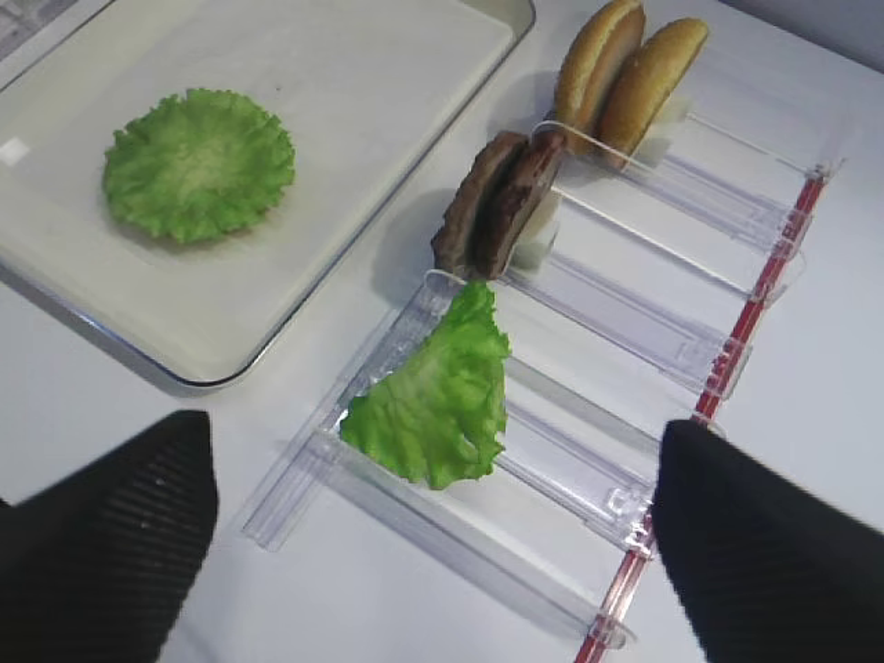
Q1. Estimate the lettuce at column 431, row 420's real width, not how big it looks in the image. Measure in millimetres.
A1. 65 millimetres

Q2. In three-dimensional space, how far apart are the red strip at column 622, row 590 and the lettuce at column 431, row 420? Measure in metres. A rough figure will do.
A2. 0.13 metres

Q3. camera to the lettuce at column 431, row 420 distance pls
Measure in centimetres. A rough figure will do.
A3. 32 centimetres

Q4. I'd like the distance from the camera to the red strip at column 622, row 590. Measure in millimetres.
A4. 341 millimetres

